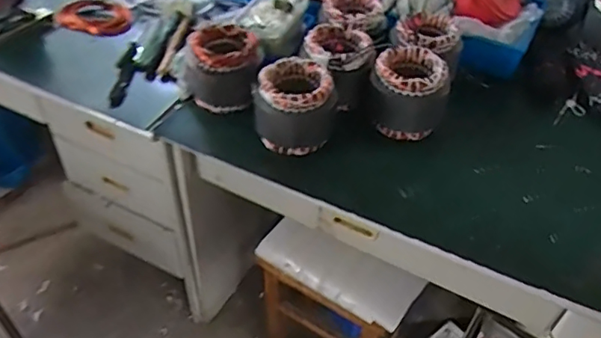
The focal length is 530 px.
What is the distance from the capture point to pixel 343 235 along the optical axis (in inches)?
42.52

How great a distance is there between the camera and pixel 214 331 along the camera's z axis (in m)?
1.61

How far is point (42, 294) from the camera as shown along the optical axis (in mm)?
1718

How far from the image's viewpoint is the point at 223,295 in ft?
5.48

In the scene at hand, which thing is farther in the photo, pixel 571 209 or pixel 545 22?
pixel 545 22

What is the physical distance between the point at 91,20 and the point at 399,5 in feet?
2.57

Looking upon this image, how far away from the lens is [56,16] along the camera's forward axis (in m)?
1.33

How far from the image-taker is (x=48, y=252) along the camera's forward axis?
182.7cm

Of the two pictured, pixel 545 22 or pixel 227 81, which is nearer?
pixel 227 81

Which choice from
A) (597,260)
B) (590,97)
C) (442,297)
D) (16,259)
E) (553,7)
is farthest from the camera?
(16,259)

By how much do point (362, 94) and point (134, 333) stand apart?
105.2 centimetres

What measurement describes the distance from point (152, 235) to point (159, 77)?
45.1 cm

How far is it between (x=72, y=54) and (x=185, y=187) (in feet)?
1.49

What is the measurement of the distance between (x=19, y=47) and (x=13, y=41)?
0.059ft

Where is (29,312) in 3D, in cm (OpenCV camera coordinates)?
(-84.7, 44.7, 166.9)

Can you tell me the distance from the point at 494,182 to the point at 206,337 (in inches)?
39.96

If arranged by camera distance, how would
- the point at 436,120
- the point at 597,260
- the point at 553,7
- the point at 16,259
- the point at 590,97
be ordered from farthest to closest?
the point at 16,259, the point at 553,7, the point at 590,97, the point at 436,120, the point at 597,260

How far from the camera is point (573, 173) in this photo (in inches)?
39.47

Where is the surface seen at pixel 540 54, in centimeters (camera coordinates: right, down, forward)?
(56.5, -27.0, 125.5)

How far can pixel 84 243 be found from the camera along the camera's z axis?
1.85 meters

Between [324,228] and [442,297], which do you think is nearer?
[324,228]

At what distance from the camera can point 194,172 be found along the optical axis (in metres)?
1.17

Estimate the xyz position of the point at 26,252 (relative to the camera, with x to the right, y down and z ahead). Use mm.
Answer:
(-936, 285, 1824)
